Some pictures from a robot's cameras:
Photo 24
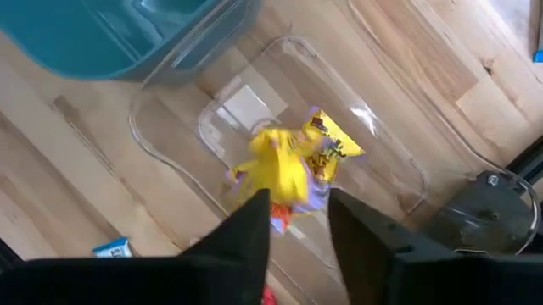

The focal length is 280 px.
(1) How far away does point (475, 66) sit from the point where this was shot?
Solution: 28.5 cm
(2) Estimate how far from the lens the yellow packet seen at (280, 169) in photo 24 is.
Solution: 24.1 cm
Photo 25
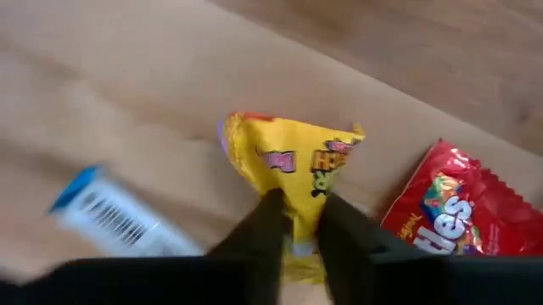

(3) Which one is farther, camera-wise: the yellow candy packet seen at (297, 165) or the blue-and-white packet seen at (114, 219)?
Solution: the blue-and-white packet
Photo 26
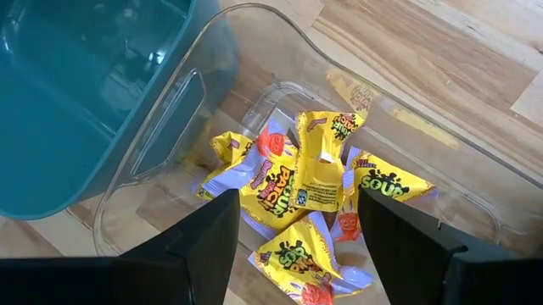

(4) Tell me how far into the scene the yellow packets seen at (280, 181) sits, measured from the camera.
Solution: 21.0 cm
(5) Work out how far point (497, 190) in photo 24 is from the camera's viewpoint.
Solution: 27.3 cm
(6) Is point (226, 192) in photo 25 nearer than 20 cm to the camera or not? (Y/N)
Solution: Y
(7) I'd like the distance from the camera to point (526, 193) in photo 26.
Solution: 21.3 cm
